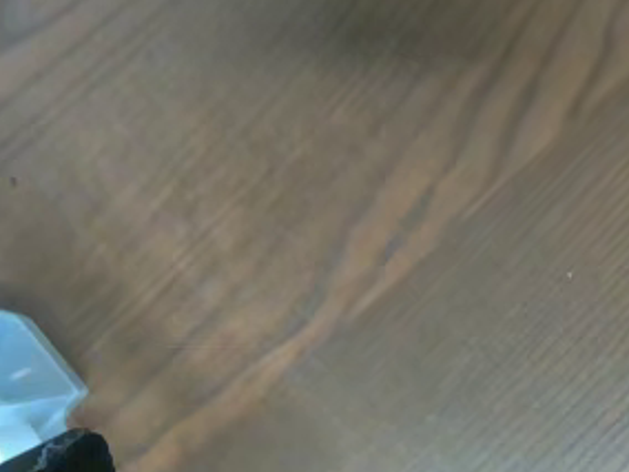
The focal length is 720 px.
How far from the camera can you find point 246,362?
0.369m

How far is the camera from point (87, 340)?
40.1 cm

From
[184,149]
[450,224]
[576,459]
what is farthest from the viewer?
[184,149]

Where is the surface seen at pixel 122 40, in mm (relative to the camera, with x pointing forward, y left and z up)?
(417, 101, 106)

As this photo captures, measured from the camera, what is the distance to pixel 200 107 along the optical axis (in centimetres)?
39.6

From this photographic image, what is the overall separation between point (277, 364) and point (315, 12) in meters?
0.182

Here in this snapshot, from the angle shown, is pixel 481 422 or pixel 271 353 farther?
pixel 271 353

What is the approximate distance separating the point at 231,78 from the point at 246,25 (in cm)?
3.0

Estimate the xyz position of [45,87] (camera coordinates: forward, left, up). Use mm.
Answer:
(429, 145, 82)

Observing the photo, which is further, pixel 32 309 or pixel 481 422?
pixel 32 309

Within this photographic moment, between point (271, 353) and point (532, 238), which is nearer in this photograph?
point (532, 238)

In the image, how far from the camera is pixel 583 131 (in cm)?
32.6

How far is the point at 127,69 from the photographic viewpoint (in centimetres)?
41.3

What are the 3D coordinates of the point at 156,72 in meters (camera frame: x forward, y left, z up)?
(0.408, 0.082, 0.088)

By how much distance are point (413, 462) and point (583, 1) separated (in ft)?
0.778

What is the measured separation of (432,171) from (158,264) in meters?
0.151

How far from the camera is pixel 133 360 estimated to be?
39.0 cm

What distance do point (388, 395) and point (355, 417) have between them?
0.019m

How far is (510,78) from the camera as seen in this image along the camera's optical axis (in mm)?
342

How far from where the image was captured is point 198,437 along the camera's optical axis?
373mm

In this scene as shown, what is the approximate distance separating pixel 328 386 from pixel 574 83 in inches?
7.45

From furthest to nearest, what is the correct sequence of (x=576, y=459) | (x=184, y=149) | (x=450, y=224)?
(x=184, y=149)
(x=450, y=224)
(x=576, y=459)

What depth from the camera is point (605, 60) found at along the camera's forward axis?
12.87 inches
